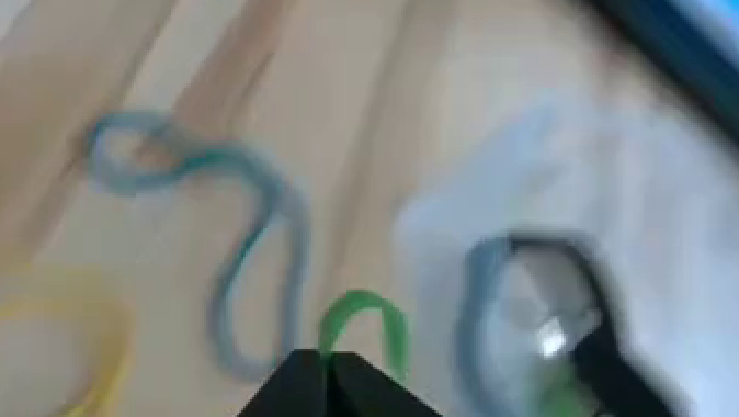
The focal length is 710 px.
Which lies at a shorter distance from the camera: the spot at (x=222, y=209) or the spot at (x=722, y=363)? The spot at (x=222, y=209)
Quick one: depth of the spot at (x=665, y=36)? Roughly 51.8 centimeters
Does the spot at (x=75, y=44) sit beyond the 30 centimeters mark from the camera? Nope
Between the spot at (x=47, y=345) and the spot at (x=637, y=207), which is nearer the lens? The spot at (x=47, y=345)
